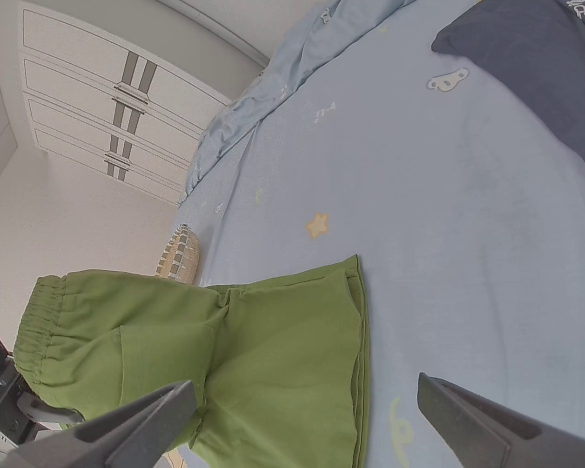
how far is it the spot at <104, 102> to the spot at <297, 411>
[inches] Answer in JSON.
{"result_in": 77.6}

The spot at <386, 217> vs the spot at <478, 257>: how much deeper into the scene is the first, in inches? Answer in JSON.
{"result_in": 3.2}

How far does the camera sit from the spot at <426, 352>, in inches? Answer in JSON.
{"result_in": 5.8}

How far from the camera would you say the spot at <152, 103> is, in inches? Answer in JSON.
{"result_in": 51.6}

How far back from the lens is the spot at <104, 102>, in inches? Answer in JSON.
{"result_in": 50.3}

